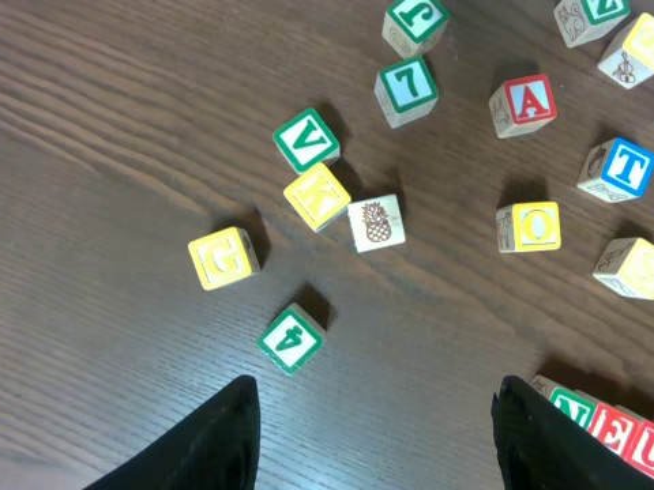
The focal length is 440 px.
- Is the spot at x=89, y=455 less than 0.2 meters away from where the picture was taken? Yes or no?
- no
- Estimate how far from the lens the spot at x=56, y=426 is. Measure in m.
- 0.299 meters
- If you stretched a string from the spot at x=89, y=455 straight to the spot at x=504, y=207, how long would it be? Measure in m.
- 0.316 meters
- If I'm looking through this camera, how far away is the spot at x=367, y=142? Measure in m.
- 0.297 meters
